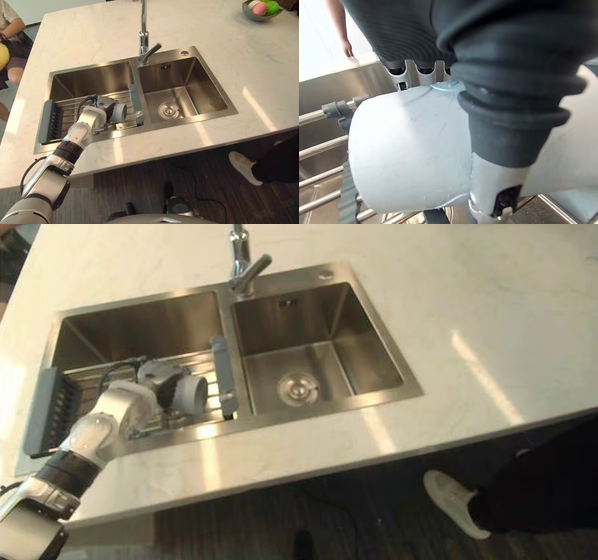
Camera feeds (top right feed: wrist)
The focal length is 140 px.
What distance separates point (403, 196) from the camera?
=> Depth: 3.3 inches.
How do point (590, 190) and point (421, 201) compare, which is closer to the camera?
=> Point (421, 201), I think.
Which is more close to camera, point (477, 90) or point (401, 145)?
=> I'd say point (477, 90).
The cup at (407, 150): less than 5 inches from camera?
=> Yes.
